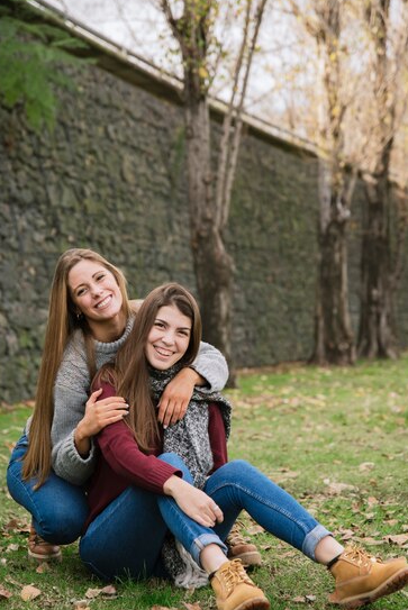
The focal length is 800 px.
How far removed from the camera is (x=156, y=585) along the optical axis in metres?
3.09

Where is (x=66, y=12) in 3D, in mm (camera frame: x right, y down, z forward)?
(-1515, -3229, 8861)

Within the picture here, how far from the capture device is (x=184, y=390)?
3072 millimetres

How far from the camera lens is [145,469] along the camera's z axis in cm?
278

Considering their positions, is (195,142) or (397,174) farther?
(397,174)

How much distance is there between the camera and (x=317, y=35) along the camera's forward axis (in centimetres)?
1183

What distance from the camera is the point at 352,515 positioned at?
13.7 ft

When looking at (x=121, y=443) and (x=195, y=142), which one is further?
(x=195, y=142)

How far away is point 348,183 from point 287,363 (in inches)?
146

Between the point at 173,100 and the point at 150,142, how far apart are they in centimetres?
105

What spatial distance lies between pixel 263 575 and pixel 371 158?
1040cm

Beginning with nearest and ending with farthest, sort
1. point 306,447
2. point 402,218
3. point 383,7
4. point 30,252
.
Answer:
point 306,447 → point 30,252 → point 383,7 → point 402,218

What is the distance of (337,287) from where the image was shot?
13.5m

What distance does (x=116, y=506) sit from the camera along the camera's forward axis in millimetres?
2936

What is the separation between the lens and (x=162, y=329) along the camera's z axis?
3.15 m

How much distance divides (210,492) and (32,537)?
1.00 m

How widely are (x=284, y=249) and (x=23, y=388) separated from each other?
7854 mm

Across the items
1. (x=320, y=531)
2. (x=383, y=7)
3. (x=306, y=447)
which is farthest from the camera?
(x=383, y=7)

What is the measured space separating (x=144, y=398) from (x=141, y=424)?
10 cm

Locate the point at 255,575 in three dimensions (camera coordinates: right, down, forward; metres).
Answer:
(0.21, 1.09, 3.19)

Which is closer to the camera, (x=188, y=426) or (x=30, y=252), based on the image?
(x=188, y=426)

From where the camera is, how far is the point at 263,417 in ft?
25.6

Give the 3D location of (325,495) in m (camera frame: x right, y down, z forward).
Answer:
(0.71, 1.11, 4.63)
